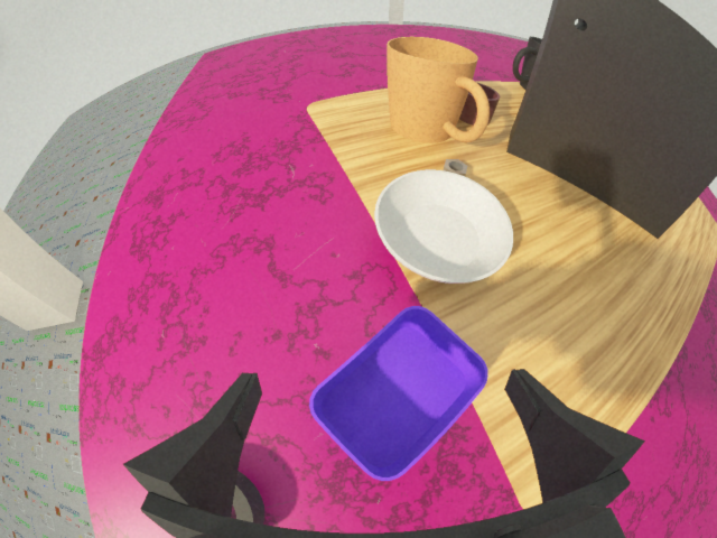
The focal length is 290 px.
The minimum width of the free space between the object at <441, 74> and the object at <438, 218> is 45 millimetres.
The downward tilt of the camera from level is 60 degrees.
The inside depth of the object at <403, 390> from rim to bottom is 29 millimetres.
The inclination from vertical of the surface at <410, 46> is 2 degrees.
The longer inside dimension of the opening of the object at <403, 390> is 72 millimetres.
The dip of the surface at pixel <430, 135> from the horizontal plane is 82 degrees.
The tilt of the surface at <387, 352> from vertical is 89 degrees.
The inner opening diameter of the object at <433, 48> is 78 millimetres.
